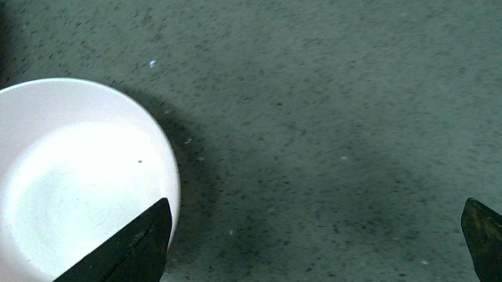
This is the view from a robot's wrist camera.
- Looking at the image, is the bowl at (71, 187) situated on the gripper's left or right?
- Left.
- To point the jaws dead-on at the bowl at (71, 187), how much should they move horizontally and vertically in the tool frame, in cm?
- 13.2 cm left, 6.5 cm down.
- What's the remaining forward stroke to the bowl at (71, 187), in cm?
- Roughly 8.6 cm.
